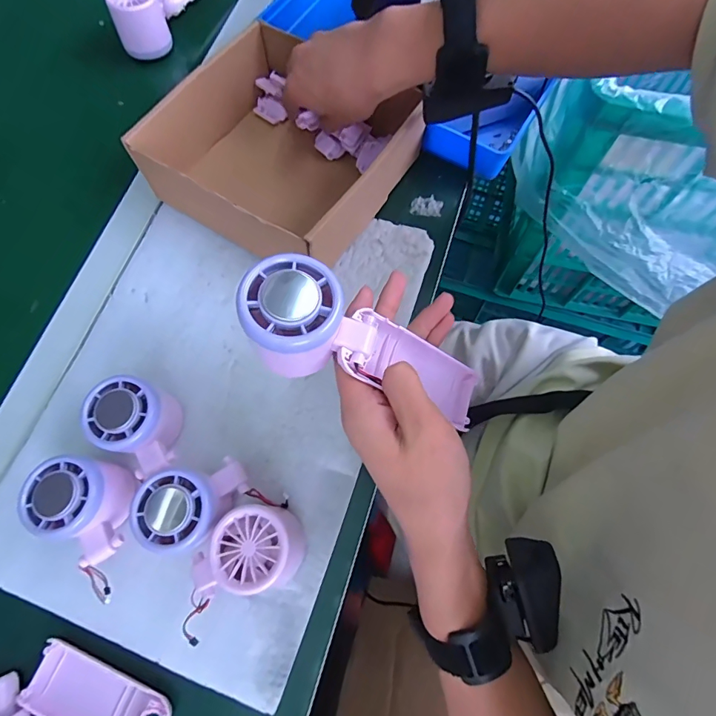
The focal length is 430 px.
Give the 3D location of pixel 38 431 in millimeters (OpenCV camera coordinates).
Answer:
(-284, 66, 379)

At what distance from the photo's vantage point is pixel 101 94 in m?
0.991

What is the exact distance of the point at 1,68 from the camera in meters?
0.863

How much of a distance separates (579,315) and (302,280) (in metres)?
0.681

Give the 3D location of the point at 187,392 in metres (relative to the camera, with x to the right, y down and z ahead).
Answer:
(-0.148, 0.030, 0.370)

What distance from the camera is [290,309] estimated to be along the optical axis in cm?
22.0

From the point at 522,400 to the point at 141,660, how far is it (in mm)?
391

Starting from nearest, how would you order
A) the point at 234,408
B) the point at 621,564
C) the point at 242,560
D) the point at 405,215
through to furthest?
1. the point at 621,564
2. the point at 242,560
3. the point at 234,408
4. the point at 405,215

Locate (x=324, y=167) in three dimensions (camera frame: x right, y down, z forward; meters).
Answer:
(-0.035, -0.200, 0.448)

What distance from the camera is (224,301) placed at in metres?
0.400

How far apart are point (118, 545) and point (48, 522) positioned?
47 mm

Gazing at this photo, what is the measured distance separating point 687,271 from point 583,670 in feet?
1.612

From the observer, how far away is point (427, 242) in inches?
16.11

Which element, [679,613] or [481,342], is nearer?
[679,613]

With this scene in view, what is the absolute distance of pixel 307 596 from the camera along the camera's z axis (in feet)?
1.050

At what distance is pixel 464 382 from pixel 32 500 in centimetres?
30.6

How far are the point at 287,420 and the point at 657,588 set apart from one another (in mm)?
263

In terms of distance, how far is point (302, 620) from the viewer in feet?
1.034

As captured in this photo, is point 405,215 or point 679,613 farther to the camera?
point 405,215

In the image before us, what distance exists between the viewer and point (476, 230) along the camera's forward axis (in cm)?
82.1

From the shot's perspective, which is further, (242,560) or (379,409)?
(242,560)

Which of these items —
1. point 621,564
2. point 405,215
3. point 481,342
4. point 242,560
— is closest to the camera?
point 621,564

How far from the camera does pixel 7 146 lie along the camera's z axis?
2.964ft
